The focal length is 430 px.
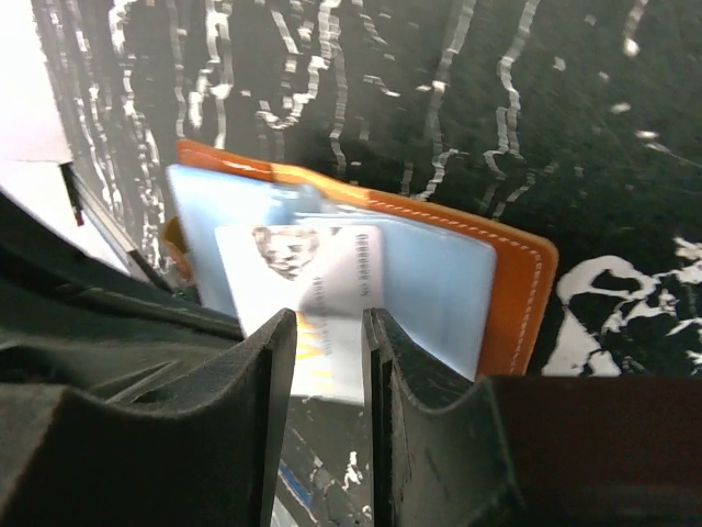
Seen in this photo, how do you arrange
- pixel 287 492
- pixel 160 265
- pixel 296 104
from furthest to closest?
1. pixel 160 265
2. pixel 287 492
3. pixel 296 104

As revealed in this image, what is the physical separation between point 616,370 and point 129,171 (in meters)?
0.379

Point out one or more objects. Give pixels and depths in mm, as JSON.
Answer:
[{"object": "pale credit card", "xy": [318, 275], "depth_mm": 148}]

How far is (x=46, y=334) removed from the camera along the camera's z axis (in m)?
0.132

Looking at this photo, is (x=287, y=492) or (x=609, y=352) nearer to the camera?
(x=609, y=352)

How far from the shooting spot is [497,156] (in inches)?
4.55

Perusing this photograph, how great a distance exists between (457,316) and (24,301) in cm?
13.5

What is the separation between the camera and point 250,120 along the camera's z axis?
0.650ft

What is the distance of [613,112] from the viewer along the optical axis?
0.092m

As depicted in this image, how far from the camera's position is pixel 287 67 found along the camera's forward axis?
0.546 ft

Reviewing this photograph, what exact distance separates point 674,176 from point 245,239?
0.117 m

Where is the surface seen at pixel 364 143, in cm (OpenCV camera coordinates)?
(0.4, -4.3, 15.0)

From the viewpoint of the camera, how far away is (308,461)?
11.63 inches

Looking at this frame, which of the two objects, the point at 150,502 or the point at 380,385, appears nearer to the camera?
the point at 150,502

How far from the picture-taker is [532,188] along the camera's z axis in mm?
111

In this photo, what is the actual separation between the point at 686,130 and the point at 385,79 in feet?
0.266

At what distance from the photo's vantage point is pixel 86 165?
1.576 feet

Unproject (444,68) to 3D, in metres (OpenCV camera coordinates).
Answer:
(0.026, -0.055, 0.118)
